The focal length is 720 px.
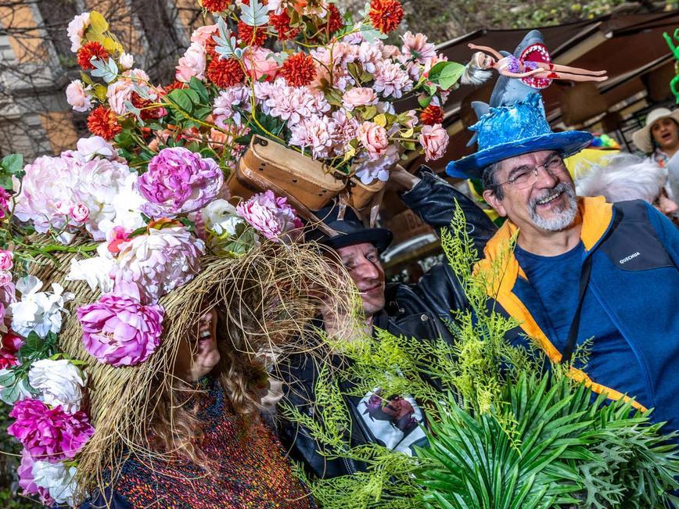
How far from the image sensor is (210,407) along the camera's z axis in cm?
215

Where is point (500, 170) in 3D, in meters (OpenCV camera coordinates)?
(0.54, -0.28, 2.42)

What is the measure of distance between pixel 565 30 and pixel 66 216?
494cm

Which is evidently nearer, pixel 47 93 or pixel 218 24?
pixel 218 24

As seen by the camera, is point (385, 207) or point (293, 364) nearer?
point (293, 364)

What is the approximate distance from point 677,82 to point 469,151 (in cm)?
261

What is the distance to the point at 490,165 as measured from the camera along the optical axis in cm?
246

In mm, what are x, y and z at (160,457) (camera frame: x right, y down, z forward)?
(-483, 548, 1960)

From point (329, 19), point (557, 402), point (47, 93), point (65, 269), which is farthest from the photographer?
point (47, 93)

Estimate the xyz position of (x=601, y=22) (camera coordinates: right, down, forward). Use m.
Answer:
(2.02, -1.79, 5.56)

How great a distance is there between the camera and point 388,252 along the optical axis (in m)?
8.42

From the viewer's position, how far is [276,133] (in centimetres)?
229

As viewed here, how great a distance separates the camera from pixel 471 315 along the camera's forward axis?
1.73 metres

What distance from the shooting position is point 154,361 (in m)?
1.86

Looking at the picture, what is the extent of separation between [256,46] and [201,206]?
61 centimetres

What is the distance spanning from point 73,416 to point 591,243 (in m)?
1.63

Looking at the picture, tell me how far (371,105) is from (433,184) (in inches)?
19.7

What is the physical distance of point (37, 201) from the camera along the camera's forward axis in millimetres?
1945

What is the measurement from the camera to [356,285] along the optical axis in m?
2.27

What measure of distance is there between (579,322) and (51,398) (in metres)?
1.55

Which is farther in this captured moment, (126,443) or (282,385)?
(282,385)

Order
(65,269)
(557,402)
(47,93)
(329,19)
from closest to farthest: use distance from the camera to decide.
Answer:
(557,402) → (65,269) → (329,19) → (47,93)

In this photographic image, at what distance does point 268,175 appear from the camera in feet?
7.25
